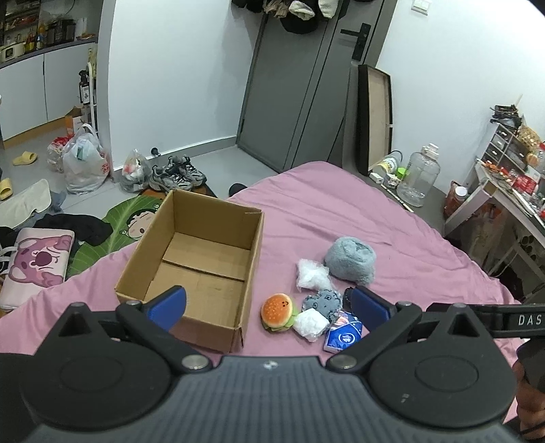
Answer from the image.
the blue tissue pack observed depth	334 mm
depth to the grey plush @ column 324, row 302	375 mm
more distant: the white wad or the empty open cardboard box	the empty open cardboard box
farther target (the fluffy grey-blue ball, the burger plush @ column 277, row 311)	the fluffy grey-blue ball
the white wad physical width	44 mm
